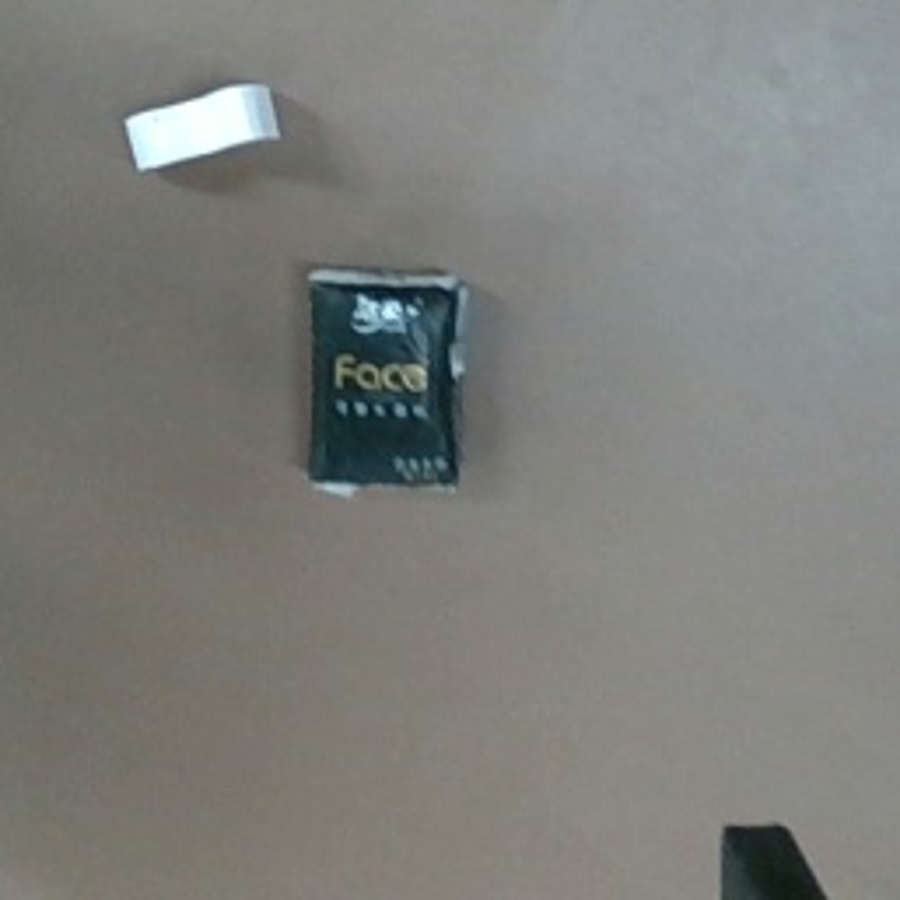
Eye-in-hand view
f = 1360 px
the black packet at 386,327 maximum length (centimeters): 7.3
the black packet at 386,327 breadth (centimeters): 4.9
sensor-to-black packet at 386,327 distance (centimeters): 46.2
